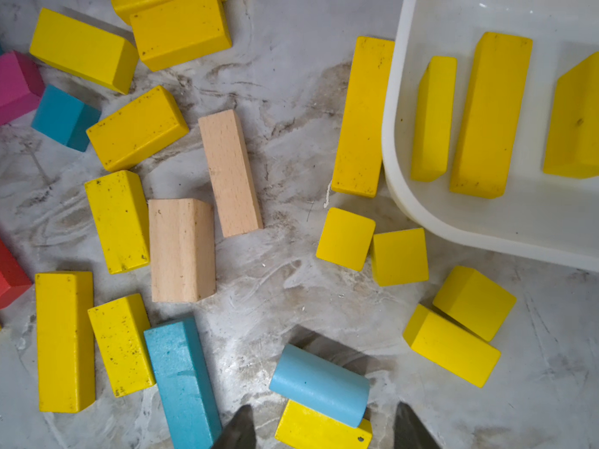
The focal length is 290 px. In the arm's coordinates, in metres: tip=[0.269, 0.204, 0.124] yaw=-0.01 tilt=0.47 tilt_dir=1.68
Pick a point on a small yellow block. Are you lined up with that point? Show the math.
Small yellow block: at (321, 439)
Where the gripper would land: (335, 333)
Error right in the image ≈ -0.008 m
Error up in the image ≈ -0.062 m
Image right, in the arm's axes = (cos(yaw), sin(yaw)) = (cos(-0.01), sin(-0.01)) = (1.000, -0.010)
Image up, in the arm's axes = (-sin(yaw), cos(yaw)) = (0.010, 1.000)
Move = error right · image right + error up · image up = -0.008 · (1.000, -0.010) + (-0.062) · (0.010, 1.000) = (-0.009, -0.062) m
Goal = tip + move = (0.269, 0.204) + (-0.009, -0.062) = (0.260, 0.142) m
Distance to move = √((-0.009)² + (-0.062)²) = 0.063 m
Lined up (within 0.02 m)? 0.063 ≥ 0.02, so no
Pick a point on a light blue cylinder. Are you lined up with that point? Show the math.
Light blue cylinder: at (319, 386)
Where the gripper would land: (335, 333)
Error right in the image ≈ -0.009 m
Error up in the image ≈ -0.023 m
Image right, in the arm's axes = (cos(yaw), sin(yaw)) = (cos(-0.01), sin(-0.01)) = (1.000, -0.010)
Image up, in the arm's axes = (-sin(yaw), cos(yaw)) = (0.010, 1.000)
Move = error right · image right + error up · image up = -0.009 · (1.000, -0.010) + (-0.023) · (0.010, 1.000) = (-0.009, -0.023) m
Goal = tip + move = (0.269, 0.204) + (-0.009, -0.023) = (0.260, 0.181) m
Distance to move = √((-0.009)² + (-0.023)²) = 0.025 m
Lined up (within 0.02 m)? 0.025 ≥ 0.02, so no
